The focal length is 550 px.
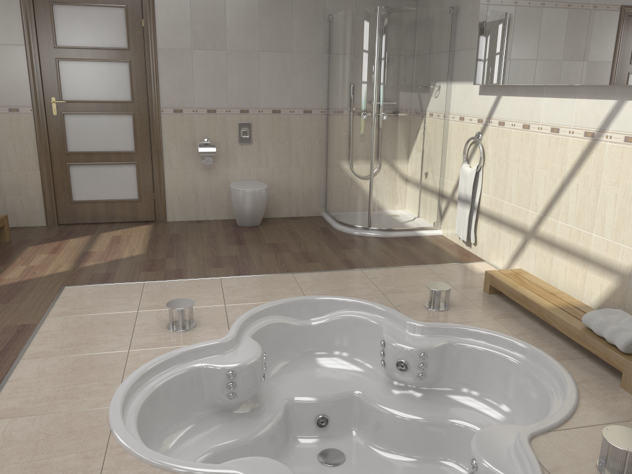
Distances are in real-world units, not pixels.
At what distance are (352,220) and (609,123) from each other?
2.42m

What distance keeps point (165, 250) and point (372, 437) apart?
223 centimetres

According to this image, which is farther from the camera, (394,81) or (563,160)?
(394,81)

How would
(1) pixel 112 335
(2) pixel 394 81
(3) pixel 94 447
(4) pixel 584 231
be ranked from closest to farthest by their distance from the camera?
(3) pixel 94 447 → (1) pixel 112 335 → (4) pixel 584 231 → (2) pixel 394 81

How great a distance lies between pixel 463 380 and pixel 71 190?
12.7 feet

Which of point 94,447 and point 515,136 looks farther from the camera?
point 515,136

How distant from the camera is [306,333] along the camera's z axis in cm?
336

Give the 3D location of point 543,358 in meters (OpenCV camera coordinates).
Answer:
(1.11, 0.59, 2.67)

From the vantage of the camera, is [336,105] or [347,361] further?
[336,105]

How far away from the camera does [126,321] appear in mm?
3036

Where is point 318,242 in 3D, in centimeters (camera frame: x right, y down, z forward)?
(2, 5, 462)

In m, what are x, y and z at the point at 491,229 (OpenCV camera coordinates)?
(1.31, -0.05, 4.10)

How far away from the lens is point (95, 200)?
200 inches

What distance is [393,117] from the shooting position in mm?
4582

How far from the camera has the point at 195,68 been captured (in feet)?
16.2

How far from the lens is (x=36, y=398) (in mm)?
2281

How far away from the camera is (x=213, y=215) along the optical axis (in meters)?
5.34

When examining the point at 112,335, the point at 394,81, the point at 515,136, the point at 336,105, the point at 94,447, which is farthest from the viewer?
the point at 336,105

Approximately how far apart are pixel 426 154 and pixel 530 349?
7.72 feet

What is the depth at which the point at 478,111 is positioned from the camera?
4214mm

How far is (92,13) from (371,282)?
3345 millimetres

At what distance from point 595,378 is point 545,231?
1185 millimetres

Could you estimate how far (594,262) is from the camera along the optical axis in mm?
3049
